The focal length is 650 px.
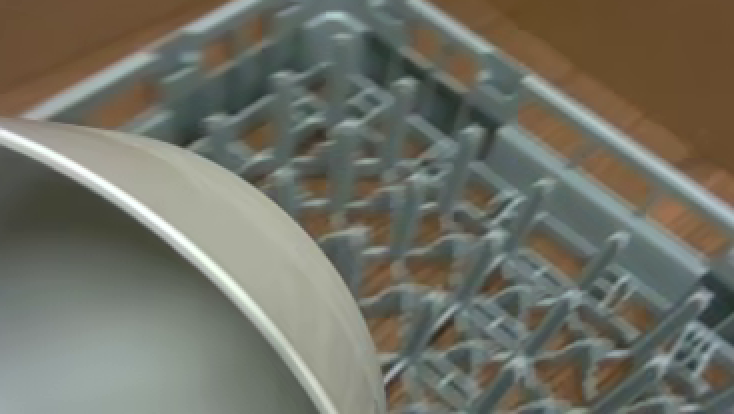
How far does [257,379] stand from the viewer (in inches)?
5.11

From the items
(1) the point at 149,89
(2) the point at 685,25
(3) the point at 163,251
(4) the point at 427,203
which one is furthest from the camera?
(2) the point at 685,25

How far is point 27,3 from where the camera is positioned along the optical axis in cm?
44.2

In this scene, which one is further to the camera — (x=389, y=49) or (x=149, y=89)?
(x=389, y=49)

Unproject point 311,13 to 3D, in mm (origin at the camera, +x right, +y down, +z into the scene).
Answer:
(-37, -131, 453)

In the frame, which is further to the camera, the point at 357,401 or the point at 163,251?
the point at 163,251

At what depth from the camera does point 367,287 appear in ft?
1.339

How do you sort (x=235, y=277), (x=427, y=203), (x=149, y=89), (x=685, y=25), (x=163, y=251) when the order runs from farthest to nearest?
(x=685, y=25) → (x=427, y=203) → (x=149, y=89) → (x=163, y=251) → (x=235, y=277)

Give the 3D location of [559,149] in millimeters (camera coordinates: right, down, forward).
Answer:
(121, -36, 410)

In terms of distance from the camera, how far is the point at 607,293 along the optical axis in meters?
0.415

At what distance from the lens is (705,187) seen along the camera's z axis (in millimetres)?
511

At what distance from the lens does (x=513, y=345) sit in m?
0.384

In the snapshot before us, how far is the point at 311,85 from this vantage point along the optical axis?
0.480m

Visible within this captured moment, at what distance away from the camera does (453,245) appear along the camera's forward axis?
41.0 centimetres

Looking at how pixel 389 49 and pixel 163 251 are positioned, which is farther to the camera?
pixel 389 49

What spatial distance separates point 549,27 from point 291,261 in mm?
526

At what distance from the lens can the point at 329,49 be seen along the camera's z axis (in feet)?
1.544

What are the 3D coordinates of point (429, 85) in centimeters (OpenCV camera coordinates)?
(4.3, -8.3, 45.4)

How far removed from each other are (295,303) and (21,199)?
66 mm

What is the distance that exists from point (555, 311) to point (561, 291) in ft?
0.069

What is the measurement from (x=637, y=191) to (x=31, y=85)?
1.383ft

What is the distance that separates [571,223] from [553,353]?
3.66 inches

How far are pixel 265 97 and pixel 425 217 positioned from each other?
0.143 metres
